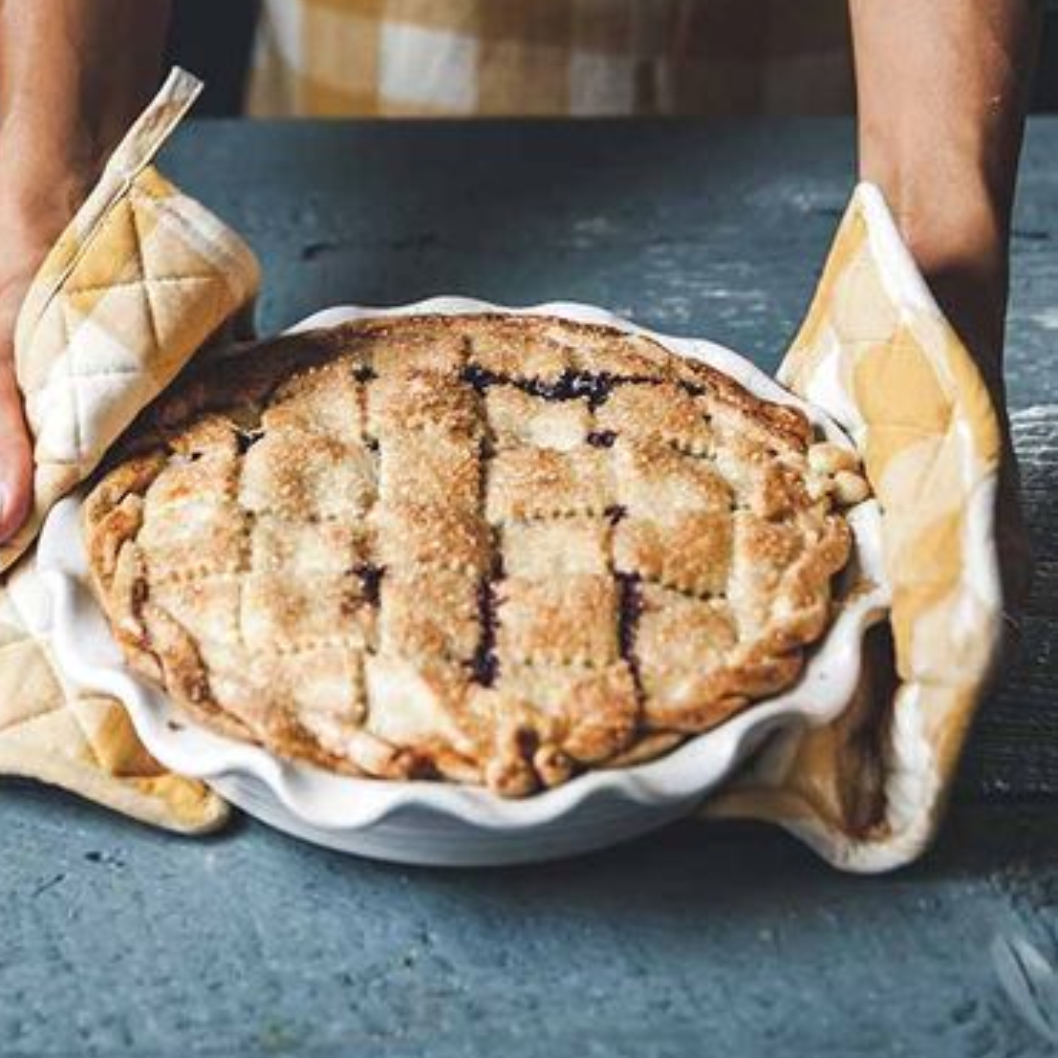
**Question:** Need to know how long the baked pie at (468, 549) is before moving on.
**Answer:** Looks like 0.250 metres.

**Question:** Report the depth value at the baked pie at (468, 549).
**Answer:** The camera is 1.180 metres from the baked pie at (468, 549).

